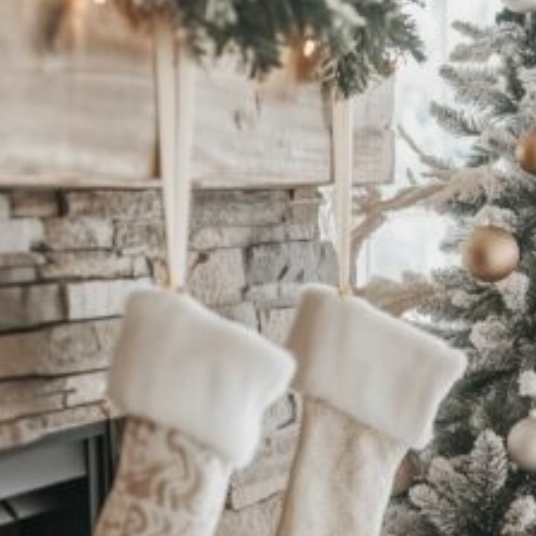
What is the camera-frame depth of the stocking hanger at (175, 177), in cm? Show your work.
Opposite edges: (175, 41), (173, 289)
True size across the line of sight ≈ 24.6 cm
Size in the image = √((175 - 173)² + (289 - 41)²) = 248 px
Focal length ≈ 1780 px
Depth = focal length · true size / size in the image = 1780 · 24.6 / 248 = 176.6 cm
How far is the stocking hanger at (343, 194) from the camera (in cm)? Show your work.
Opposite edges: (343, 97), (342, 292)
True size across the line of sight ≈ 23.5 cm
Size in the image = √((343 - 342)² + (292 - 97)²) = 195 px
Depth = focal length · true size / size in the image = 1780 · 23.5 / 195 = 214.5 cm
